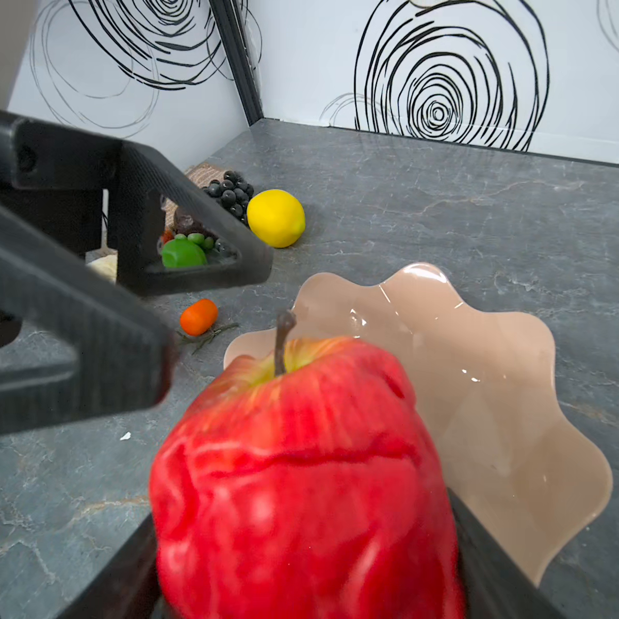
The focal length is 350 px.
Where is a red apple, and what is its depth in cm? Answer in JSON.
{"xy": [303, 517], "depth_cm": 5.6}
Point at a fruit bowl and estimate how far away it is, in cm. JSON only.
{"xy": [526, 471], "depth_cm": 21.3}
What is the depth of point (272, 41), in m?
0.701
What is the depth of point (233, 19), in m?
0.699
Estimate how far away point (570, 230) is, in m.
0.378
